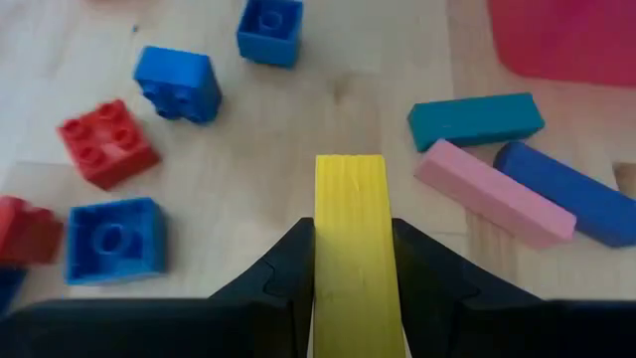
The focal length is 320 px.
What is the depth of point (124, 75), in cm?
18.5
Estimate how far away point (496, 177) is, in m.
0.155
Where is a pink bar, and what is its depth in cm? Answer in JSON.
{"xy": [451, 170], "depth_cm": 15.6}
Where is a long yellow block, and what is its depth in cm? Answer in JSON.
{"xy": [356, 308], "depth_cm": 8.4}
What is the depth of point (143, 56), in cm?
15.3
